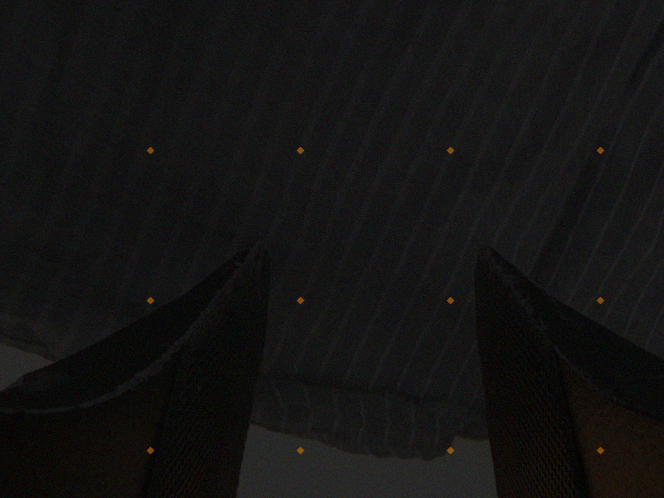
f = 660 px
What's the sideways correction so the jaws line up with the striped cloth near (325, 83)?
1.9 centimeters left.
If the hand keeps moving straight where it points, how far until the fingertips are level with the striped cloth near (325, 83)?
Approx. 11.6 centimeters.
